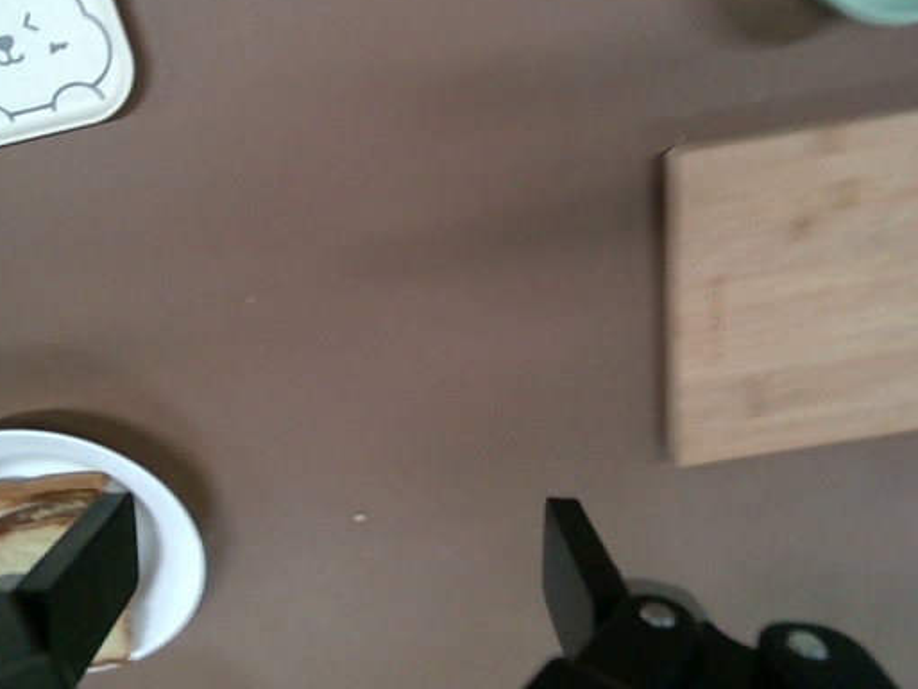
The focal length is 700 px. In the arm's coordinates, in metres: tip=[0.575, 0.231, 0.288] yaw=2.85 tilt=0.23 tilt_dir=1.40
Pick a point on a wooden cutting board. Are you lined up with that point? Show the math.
Wooden cutting board: at (815, 237)
Where the gripper would land: (358, 200)
Gap right in the image ≈ 0.295 m
Gap up in the image ≈ -0.024 m
Image right, in the arm's axes = (cos(yaw), sin(yaw)) = (cos(2.85), sin(2.85)) = (-0.958, 0.287)
Image up, in the arm's axes = (-sin(yaw), cos(yaw)) = (-0.287, -0.958)
Move = gap right · image right + gap up · image up = 0.295 · (-0.958, 0.287) + (-0.024) · (-0.287, -0.958) = (-0.276, 0.108) m
Target = tip + move = (0.575, 0.231) + (-0.276, 0.108) = (0.299, 0.339) m
Length of the move = √((-0.276)² + 0.108²) = 0.296 m
Lined up (within 0.02 m)? 0.296 ≥ 0.02, so no
